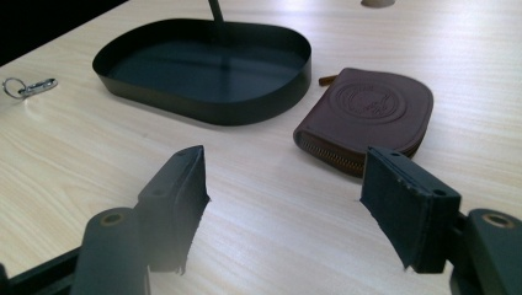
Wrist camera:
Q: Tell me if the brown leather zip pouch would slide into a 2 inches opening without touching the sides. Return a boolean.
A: false
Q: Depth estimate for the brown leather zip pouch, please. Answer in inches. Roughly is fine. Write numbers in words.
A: eight inches
